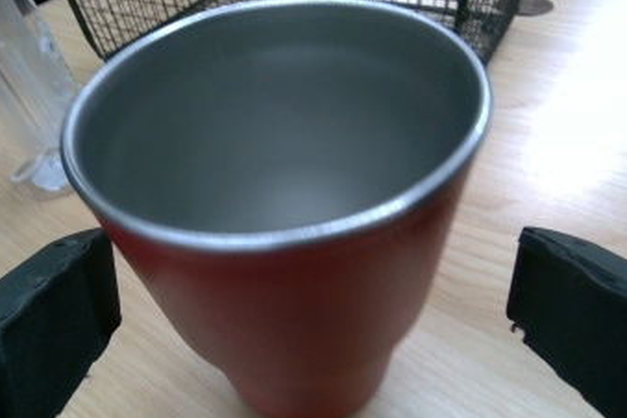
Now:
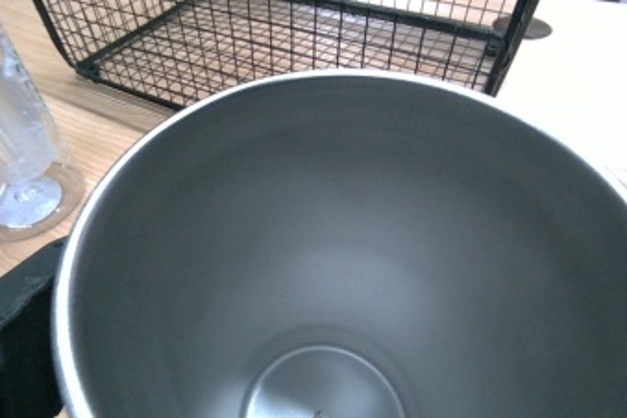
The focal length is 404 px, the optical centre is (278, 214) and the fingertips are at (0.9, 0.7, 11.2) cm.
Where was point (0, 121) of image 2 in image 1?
[37, 91]
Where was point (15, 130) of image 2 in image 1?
[49, 99]
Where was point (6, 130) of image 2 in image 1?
[41, 99]
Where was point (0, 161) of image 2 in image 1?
[38, 128]
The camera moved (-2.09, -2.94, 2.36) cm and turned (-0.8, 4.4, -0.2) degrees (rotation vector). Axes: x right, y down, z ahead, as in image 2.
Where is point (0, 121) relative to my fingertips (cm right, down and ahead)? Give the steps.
Match in image 1: (37, 91)
Lens distortion: small
Without the rotation = (37, 91) rotated by (0.8, -4.4, 0.2) degrees = (-8, 77)
Parallax in y = 77 - 121 = -44 px
Pixels from centre = 77 - 214 = -137 px
Depth = (focal length × move down - pixels from centre × move ahead) / parallax = (404 × (-2.94) - (-137) × 2.36) / (-44) = (-1187.76 - (-323.32)) / (-44) = -864.44 / (-44) = 19.6 cm
Right of the camera ≈ -13.6 cm
Down from the camera ≈ -4.6 cm
From the fingertips = (right, down, depth) - fingertips = (-13.6, -4.6, 19.6) - (0.9, 0.7, 11.2) = (-14.5, -5.3, 8.4) cm
Between the fingers? no
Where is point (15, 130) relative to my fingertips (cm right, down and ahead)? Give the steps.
Match in image 1: (49, 99)
Lens distortion: small
Without the rotation = (49, 99) rotated by (0.8, -4.4, 0.2) degrees = (5, 86)
Parallax in y = 86 - 130 = -44 px
Pixels from centre = 86 - 214 = -128 px
Depth = (focal length × move down - pixels from centre × move ahead) / parallax = (404 × (-2.94) - (-128) × 2.36) / (-44) = (-1187.76 - (-302.08)) / (-44) = -885.68 / (-44) = 20.1 cm
Right of the camera = (x - centre x) × depth / focal length = (15 - 278) × 20.1 / 404 = -13.1 cm
Down from the camera = (y - centre y) × depth / focal length = (130 - 214) × 20.1 / 404 = -4.2 cm
From the fingertips = (right, down, depth) - fingertips = (-13.1, -4.2, 20.1) - (0.9, 0.7, 11.2) = (-14.0, -4.9, 8.9) cm
Between the fingers? no
